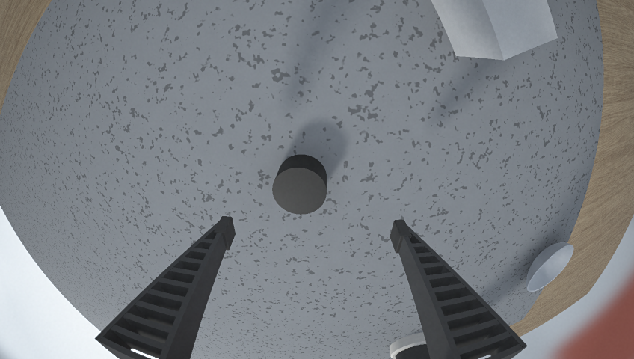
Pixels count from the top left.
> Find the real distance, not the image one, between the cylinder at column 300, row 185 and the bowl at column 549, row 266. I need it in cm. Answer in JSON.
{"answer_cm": 41}
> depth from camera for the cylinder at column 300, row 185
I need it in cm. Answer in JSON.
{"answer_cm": 16}
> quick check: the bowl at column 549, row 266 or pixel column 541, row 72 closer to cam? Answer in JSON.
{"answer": "pixel column 541, row 72"}
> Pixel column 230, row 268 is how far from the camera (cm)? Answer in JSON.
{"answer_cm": 24}
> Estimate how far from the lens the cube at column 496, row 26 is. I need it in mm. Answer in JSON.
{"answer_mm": 79}
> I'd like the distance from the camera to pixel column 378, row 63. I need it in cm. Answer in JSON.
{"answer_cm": 14}
